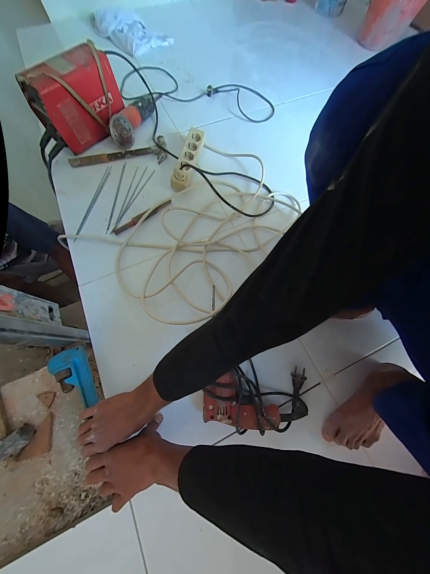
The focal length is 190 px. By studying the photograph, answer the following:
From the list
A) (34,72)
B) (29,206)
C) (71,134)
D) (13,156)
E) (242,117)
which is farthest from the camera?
(29,206)

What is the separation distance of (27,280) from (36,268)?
79 millimetres

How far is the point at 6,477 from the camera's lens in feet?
1.447

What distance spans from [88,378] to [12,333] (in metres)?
0.181

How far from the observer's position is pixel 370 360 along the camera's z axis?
486mm

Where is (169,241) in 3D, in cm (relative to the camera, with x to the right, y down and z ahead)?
(-13.9, -13.9, 57.3)

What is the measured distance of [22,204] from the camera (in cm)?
169.2

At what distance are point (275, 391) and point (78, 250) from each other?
0.698 metres

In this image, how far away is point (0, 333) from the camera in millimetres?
278

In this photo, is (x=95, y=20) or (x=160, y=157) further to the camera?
(x=95, y=20)

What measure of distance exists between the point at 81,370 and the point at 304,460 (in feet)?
1.478

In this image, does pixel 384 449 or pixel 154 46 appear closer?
pixel 384 449

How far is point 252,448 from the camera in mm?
239

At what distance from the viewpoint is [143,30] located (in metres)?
1.038

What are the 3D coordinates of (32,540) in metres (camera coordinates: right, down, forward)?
(-0.384, 0.534, 0.393)

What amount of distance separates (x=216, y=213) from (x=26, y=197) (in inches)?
80.47

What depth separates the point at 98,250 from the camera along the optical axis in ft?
1.914

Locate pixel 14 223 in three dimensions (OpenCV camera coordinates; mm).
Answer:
(-680, -215, 634)

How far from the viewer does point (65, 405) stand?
0.489 m

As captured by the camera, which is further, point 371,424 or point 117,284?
point 117,284

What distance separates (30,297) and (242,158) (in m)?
0.751

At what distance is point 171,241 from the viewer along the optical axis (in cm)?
57.1

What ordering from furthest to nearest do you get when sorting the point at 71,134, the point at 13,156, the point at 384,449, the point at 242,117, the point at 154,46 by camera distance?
the point at 13,156 > the point at 154,46 > the point at 242,117 > the point at 71,134 > the point at 384,449
